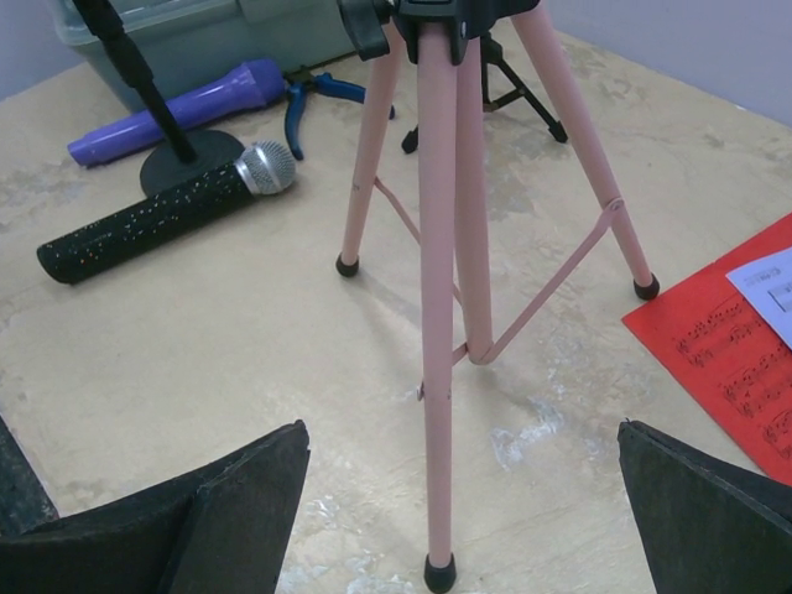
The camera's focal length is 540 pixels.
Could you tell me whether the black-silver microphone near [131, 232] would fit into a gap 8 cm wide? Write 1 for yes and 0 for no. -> 1
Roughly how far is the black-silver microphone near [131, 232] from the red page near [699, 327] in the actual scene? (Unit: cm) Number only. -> 49.8
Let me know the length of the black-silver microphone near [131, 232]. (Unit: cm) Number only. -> 23.3
